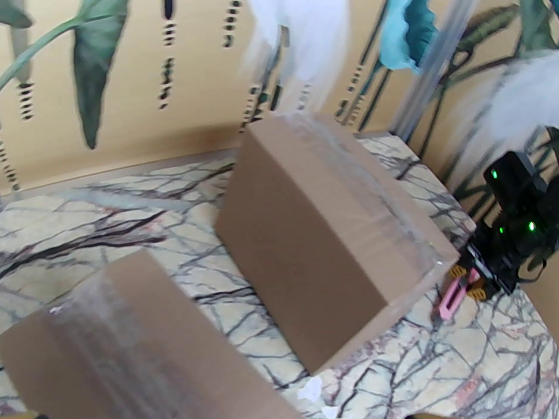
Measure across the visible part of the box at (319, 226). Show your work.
Actual span ≈ 20.3 cm
Edges: (250, 284), (387, 170)
Span in the image = √((387 − 250)² + (284 − 170)²) = 178 px
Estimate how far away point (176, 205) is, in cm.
53.8
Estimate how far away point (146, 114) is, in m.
0.528
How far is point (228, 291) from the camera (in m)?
0.471
